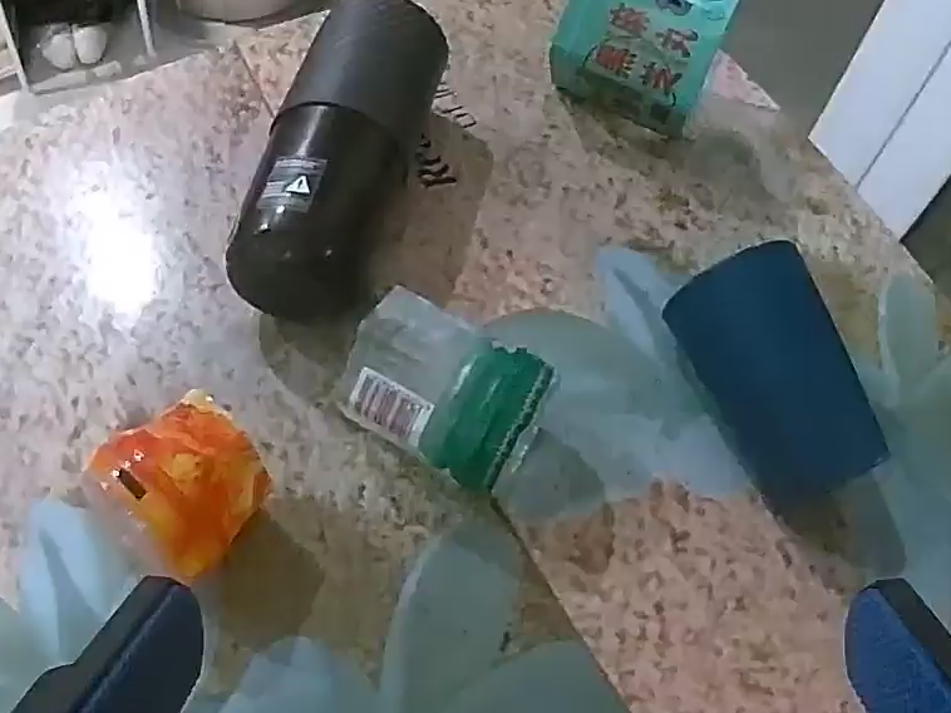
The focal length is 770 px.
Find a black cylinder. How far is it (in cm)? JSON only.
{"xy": [353, 117], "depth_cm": 34.6}
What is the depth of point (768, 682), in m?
0.32
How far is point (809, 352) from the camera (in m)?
0.33
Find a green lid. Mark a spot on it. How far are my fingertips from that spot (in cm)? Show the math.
Where the fingertips would meet: at (535, 566), depth ≈ 13.1 cm
Green lid: at (499, 394), depth ≈ 29.9 cm
Ahead = object depth − fingertip depth = 29.9 − 13.1 = 16.8 cm
Right of the fingertips ≈ -1.4 cm
Down from the fingertips ≈ -2.4 cm
Total distance = √(ahead² + right² + down²) = √(16.8² + (-1.4)² + (-2.4)²) = 17.0 cm
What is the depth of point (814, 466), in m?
0.32
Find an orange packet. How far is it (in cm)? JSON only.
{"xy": [186, 473], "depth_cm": 26.2}
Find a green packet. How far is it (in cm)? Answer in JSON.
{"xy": [646, 20], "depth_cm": 40.7}
